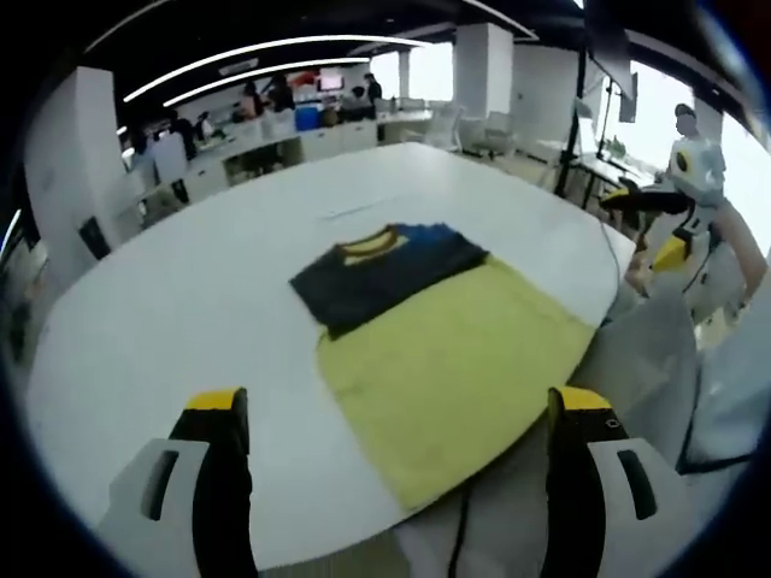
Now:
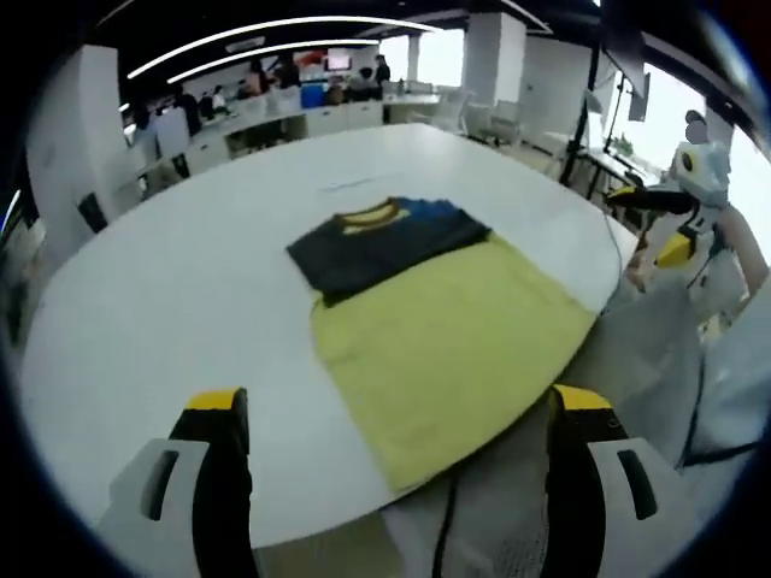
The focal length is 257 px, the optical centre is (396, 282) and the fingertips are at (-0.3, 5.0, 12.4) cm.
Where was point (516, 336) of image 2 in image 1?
[515, 358]
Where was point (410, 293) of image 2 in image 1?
[411, 322]
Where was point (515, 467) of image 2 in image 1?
[521, 481]
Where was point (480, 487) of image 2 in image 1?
[490, 500]
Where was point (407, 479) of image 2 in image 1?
[416, 499]
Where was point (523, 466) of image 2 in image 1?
[528, 480]
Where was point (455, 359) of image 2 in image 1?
[457, 384]
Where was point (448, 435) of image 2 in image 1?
[452, 457]
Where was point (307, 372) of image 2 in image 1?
[316, 403]
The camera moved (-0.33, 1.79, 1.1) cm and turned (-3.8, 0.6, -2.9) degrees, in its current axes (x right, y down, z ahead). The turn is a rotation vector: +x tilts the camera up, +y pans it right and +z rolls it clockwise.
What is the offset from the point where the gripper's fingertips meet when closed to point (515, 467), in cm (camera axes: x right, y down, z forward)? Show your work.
Same point in image 1: (521, 481)
Lens distortion: too large to triangulate
Depth ≈ 19.0 cm
Right of the camera ≈ 12.2 cm
Down from the camera ≈ 19.0 cm
From the fingertips = (right, down, depth) - fingertips = (12.2, 19.0, 19.0) - (-0.3, 5.0, 12.4) = (12.5, 14.0, 6.6) cm
Would the fingertips close on that exact spot? no
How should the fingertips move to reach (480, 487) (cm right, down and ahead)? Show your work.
Same point in image 1: (490, 500)
Lens distortion: too large to triangulate
Depth ≈ 17.9 cm
Right of the camera ≈ 8.1 cm
Down from the camera ≈ 19.9 cm
From the fingertips = (right, down, depth) - fingertips = (8.1, 19.9, 17.9) - (-0.3, 5.0, 12.4) = (8.4, 14.9, 5.5) cm
Would the fingertips close on that exact spot? no
